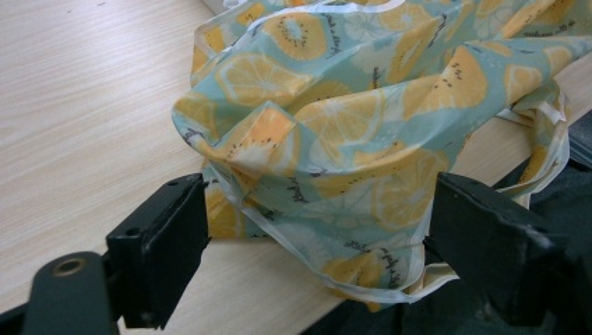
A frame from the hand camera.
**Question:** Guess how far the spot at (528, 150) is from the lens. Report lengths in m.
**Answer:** 0.235

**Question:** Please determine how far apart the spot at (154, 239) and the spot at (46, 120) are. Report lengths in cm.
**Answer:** 30.8

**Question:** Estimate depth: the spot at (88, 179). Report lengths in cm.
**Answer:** 24.3

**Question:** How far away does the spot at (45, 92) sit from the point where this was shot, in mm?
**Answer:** 314

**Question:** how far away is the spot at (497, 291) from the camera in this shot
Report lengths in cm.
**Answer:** 7.1

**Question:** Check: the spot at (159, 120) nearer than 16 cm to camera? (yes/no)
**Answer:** no

